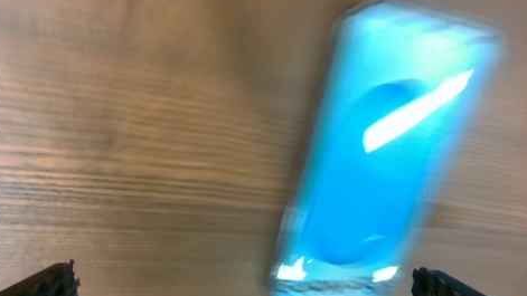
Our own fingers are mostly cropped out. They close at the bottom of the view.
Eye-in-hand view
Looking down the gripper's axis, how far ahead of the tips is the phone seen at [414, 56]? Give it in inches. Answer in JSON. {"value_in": 3.4}
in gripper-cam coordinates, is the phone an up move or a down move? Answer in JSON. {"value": "up"}
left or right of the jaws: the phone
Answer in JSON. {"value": "right"}
